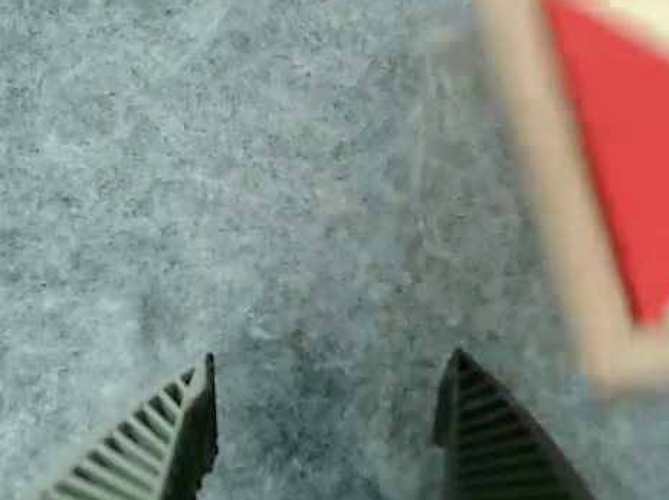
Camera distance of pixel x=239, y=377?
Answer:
Roughly 12.4 cm from the viewpoint.
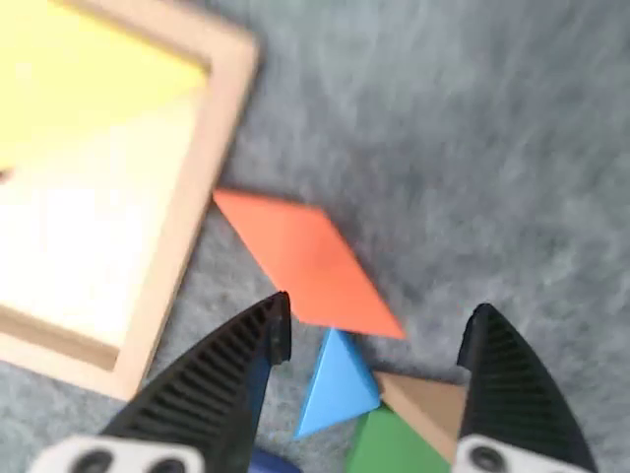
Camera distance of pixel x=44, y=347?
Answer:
Roughly 15.5 cm from the viewpoint.
